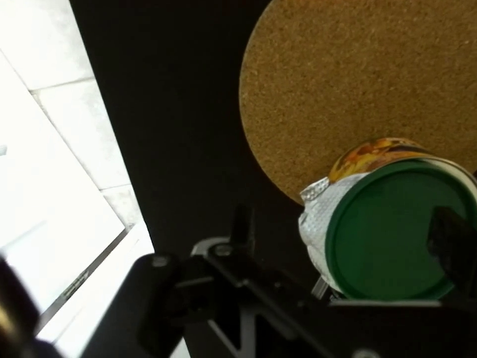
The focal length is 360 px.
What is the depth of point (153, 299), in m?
0.094
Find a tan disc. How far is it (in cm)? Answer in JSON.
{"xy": [365, 68], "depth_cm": 24.0}
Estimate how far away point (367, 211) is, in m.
0.195
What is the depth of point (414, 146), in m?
0.220
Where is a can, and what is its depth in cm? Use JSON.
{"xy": [370, 204], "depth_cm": 19.4}
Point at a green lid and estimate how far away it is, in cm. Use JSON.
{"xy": [383, 266], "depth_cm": 20.4}
